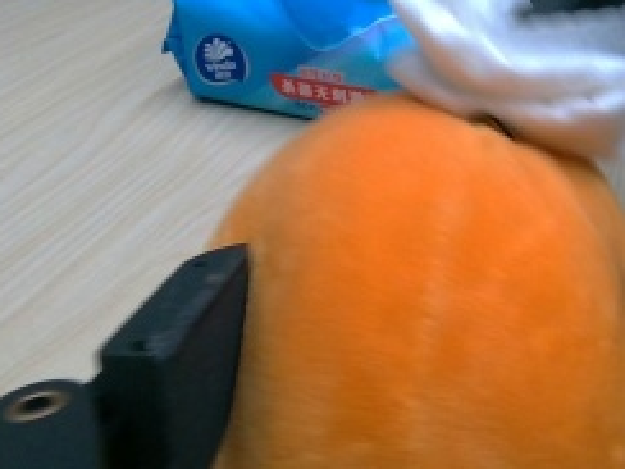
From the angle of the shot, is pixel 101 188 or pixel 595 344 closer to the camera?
pixel 595 344

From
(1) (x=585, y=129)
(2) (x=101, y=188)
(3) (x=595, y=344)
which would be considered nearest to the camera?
(3) (x=595, y=344)

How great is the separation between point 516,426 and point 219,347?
0.041 m

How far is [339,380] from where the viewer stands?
0.073 m

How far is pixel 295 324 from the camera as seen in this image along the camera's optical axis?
79 millimetres

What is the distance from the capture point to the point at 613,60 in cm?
9.6

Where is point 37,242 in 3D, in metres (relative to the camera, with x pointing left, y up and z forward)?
(0.121, -0.004, 0.267)

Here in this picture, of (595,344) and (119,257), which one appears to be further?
(119,257)

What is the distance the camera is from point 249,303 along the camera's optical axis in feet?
0.286

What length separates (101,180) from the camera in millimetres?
299

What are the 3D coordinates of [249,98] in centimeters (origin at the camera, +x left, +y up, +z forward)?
(3.4, 7.7, 32.5)

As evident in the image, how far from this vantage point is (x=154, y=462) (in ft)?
0.219

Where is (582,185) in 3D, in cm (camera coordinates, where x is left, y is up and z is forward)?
(-4.7, 0.9, 9.2)

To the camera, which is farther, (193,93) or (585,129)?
(193,93)

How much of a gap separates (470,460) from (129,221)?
232 mm

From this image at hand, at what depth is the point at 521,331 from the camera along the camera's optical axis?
0.072 m

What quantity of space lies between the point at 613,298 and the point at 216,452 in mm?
62

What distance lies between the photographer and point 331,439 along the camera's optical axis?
0.072 meters

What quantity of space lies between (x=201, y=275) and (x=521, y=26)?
7.4 centimetres

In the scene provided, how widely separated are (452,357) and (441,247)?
0.60 inches

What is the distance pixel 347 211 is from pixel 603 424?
47 millimetres

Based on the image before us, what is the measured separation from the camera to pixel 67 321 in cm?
23.0

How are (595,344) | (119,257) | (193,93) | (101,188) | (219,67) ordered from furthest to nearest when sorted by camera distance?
(193,93)
(219,67)
(101,188)
(119,257)
(595,344)
